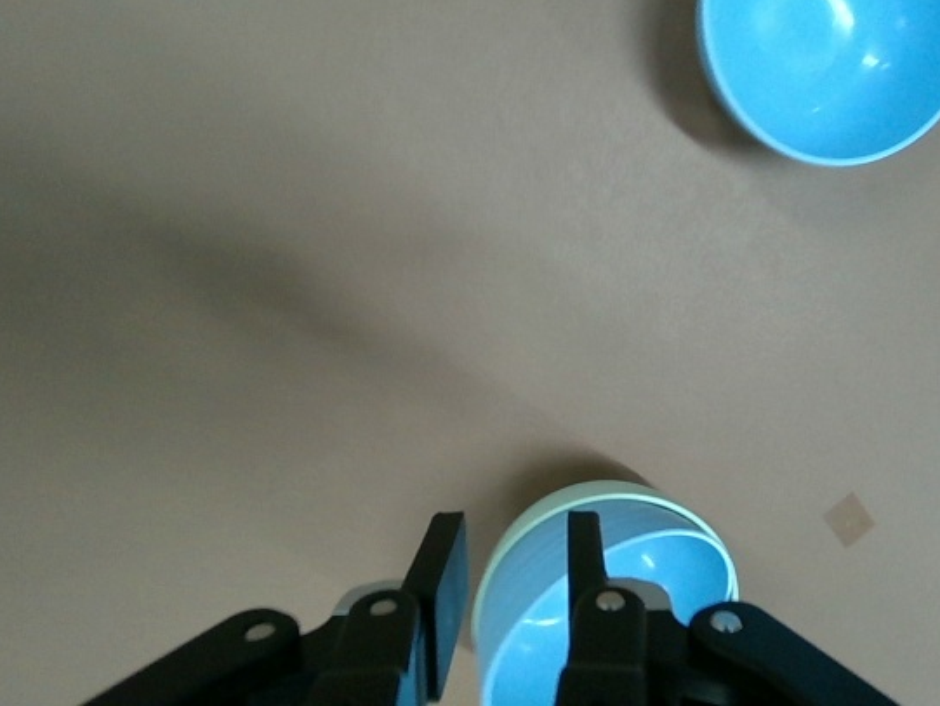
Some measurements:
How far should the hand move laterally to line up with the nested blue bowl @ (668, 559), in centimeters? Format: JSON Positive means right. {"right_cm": 6.9}
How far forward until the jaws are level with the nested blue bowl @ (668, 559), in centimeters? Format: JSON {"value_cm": 19.4}
